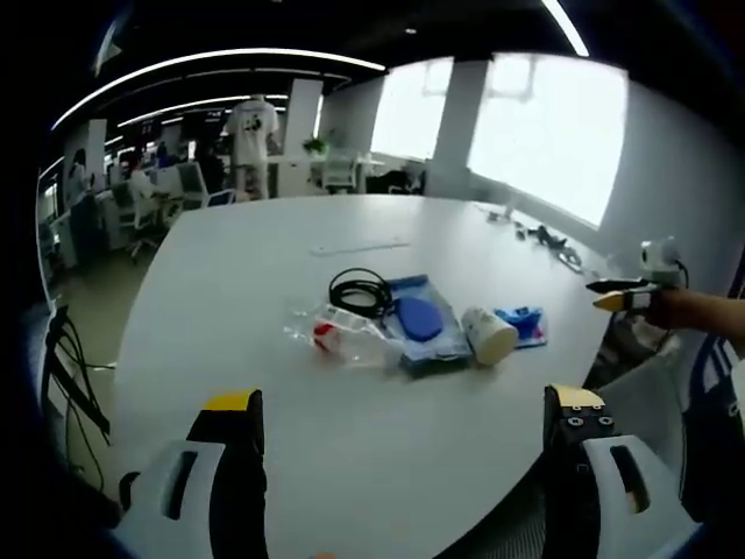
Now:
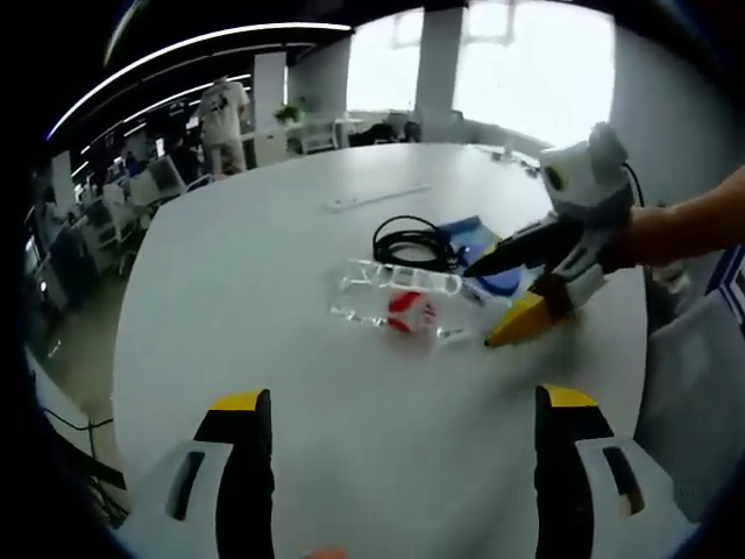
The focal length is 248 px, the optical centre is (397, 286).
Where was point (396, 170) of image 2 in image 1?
[385, 224]
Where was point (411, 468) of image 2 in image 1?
[297, 438]
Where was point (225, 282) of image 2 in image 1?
[220, 293]
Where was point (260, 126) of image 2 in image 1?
[287, 151]
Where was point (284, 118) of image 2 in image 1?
[310, 149]
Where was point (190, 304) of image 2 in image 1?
[192, 302]
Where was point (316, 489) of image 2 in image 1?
hidden
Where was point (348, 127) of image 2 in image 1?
[367, 169]
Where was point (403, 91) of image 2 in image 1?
[424, 140]
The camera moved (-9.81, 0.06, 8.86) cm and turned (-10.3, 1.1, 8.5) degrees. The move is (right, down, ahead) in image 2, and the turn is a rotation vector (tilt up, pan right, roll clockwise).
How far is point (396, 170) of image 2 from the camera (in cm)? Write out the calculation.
Same point in image 1: (385, 224)
Lens distortion: too large to triangulate
Estimated depth ≈ 69.8 cm
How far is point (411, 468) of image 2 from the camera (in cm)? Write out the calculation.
Same point in image 1: (297, 438)
Lens distortion: too large to triangulate
Estimated depth ≈ 14.6 cm
